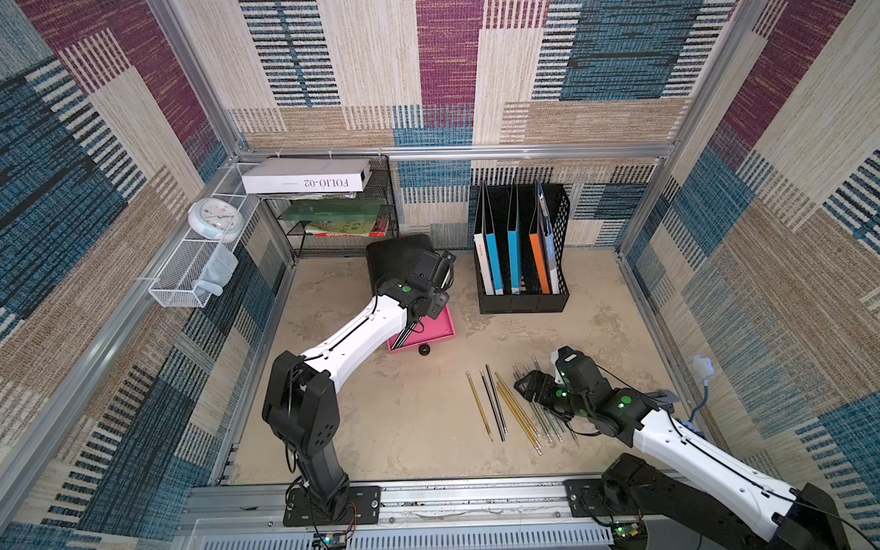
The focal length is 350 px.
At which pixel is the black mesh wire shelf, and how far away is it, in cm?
(311, 224), 101.6 cm
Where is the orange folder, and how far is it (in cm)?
(534, 238), 86.7 cm
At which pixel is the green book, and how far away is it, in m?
(361, 208), 1.045 m
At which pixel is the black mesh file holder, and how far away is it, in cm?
(557, 195), 105.2 cm
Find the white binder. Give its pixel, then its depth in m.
(481, 250), 0.882 m
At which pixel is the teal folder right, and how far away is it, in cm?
(514, 233), 84.2 cm
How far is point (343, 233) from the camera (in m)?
0.999
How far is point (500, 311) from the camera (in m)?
1.058
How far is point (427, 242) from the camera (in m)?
1.030
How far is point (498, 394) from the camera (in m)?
0.907
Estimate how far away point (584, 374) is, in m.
0.615
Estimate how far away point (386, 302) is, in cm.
59.0
